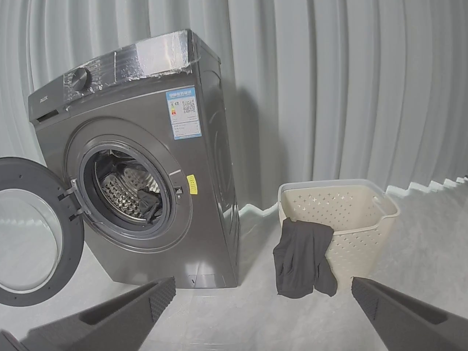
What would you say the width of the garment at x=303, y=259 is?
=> 15.7 cm wide.
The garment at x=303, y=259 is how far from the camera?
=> 50.2 cm, roughly.
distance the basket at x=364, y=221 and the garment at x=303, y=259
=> I get 39.4 cm.
